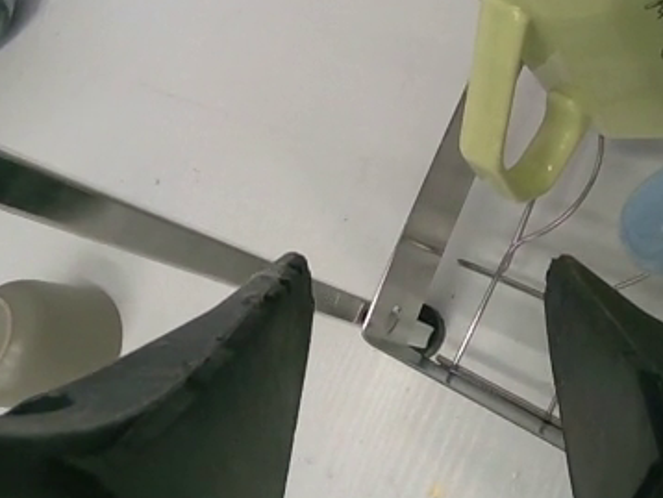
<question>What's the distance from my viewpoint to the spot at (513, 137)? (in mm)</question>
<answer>~300 millimeters</answer>
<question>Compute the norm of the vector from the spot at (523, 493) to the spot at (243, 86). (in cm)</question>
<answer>~25.3 centimeters</answer>
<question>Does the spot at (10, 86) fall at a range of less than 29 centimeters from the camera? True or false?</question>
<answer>false</answer>
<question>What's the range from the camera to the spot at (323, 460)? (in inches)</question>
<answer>~12.4 inches</answer>
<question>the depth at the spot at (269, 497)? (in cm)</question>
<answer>~11.6 centimeters</answer>
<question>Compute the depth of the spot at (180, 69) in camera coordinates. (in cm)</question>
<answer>~43.2 centimeters</answer>
